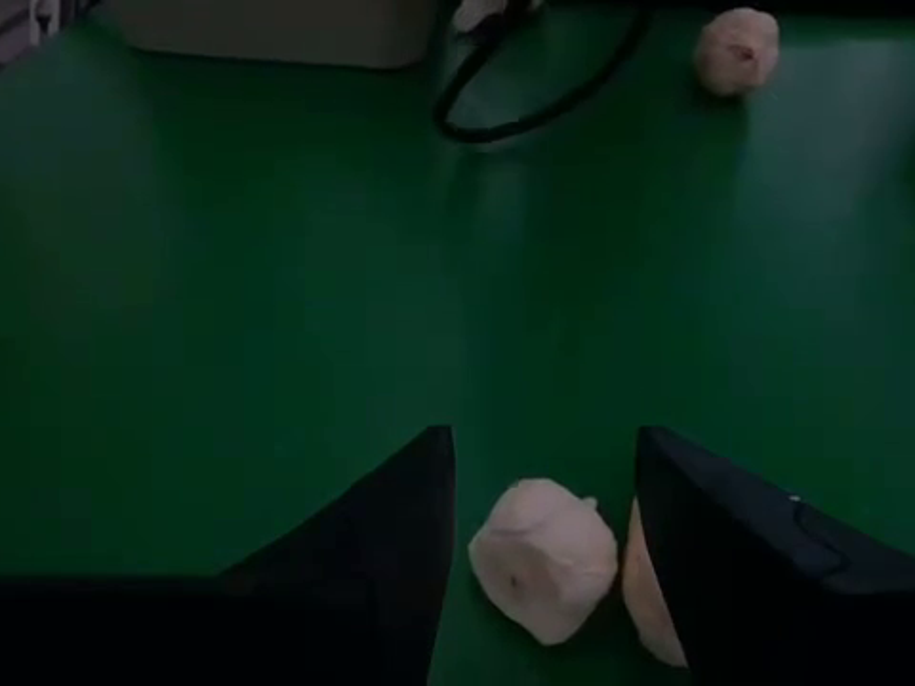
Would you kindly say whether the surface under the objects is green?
Yes, it is green.
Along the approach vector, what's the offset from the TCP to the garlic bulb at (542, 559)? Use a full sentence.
Measured along the approach axis, the fingertips are short of the garlic bulb at (542, 559) by 1.8 cm.
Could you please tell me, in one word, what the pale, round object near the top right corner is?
Garlic
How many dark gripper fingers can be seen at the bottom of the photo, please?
There are two dark gripper fingers.
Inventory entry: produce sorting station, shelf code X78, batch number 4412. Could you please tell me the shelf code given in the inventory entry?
Shelf code X78
